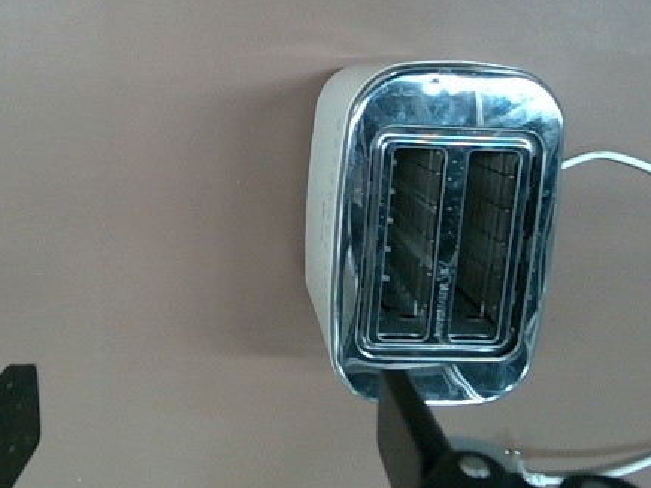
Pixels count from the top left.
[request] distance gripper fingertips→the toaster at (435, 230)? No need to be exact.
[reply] 276 millimetres
